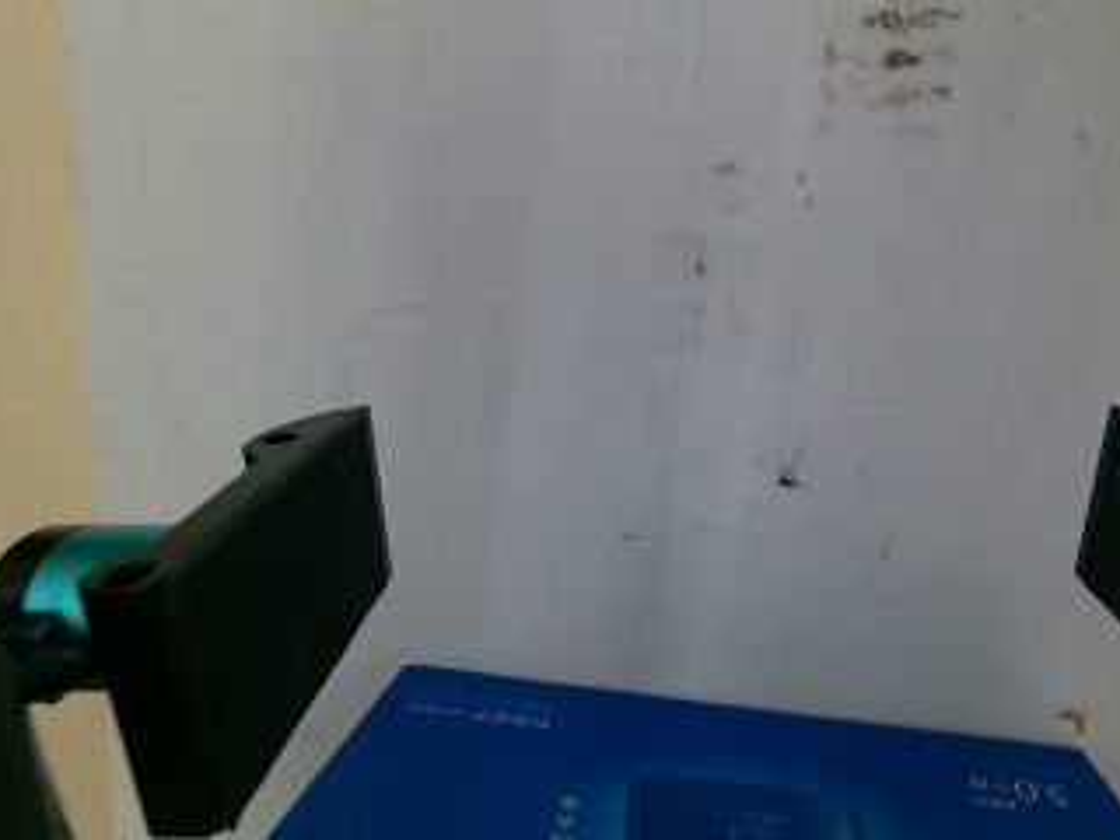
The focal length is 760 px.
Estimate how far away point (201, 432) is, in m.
0.26
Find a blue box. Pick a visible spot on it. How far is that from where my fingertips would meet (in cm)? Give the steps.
Where the fingertips would meet: at (730, 470), depth ≈ 11.4 cm
Blue box: at (481, 757), depth ≈ 23.3 cm
Forward = object depth − fingertip depth = 23.3 − 11.4 = 11.9 cm
Right of the fingertips ≈ -6.6 cm
Down from the fingertips ≈ 9.7 cm
Total distance = √(forward² + right² + down²) = √(11.9² + (-6.6)² + 9.7²) = 16.7 cm
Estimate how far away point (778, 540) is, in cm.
25.9
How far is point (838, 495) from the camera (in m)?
0.26
